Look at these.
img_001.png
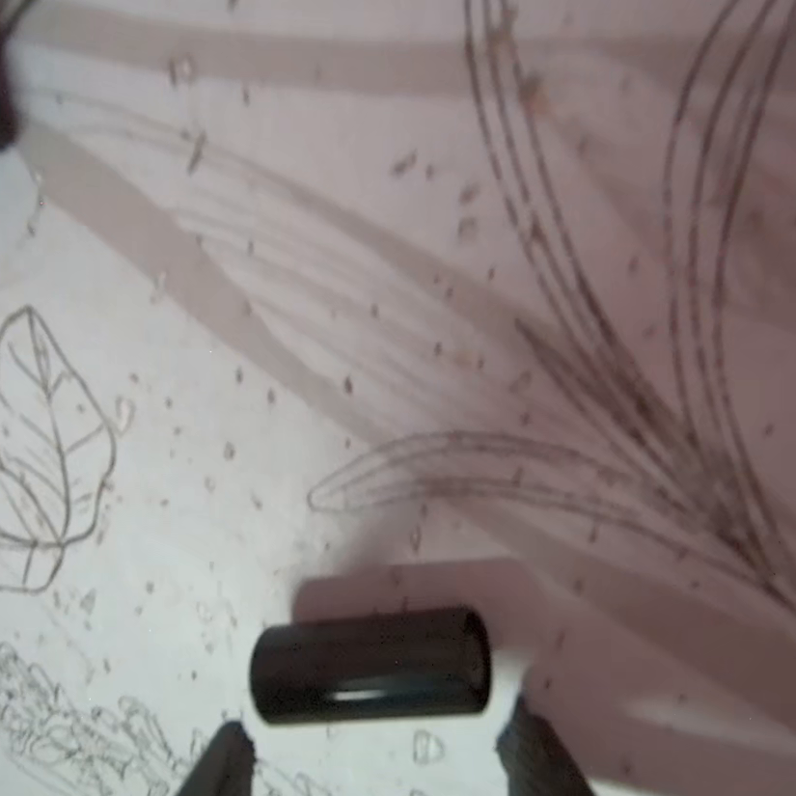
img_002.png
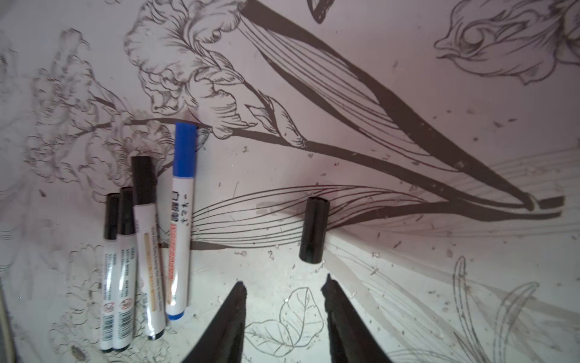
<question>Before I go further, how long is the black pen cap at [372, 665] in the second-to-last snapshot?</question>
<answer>1.4 inches</answer>
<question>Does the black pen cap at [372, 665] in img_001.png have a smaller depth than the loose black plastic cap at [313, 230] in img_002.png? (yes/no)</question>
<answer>yes</answer>
